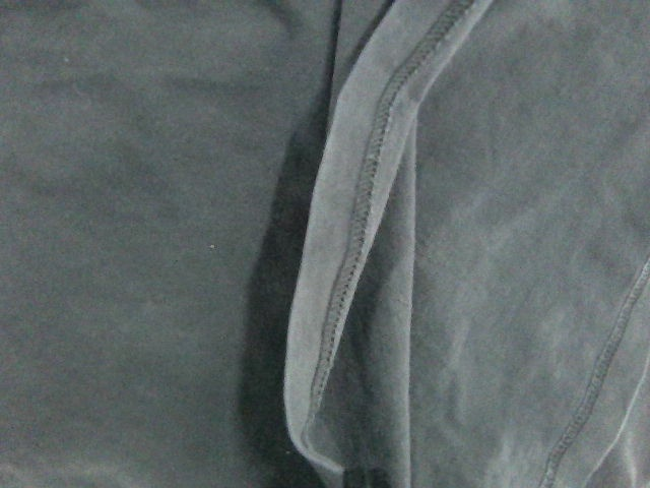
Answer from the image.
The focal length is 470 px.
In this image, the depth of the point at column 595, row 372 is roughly 8.0 inches.
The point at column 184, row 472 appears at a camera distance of 6.6 inches.
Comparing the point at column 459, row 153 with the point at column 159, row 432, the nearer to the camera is the point at column 159, row 432.
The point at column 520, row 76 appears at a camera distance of 8.0 inches.
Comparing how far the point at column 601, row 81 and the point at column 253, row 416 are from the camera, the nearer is the point at column 253, row 416.
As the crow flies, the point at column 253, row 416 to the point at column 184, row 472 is 1.2 inches.
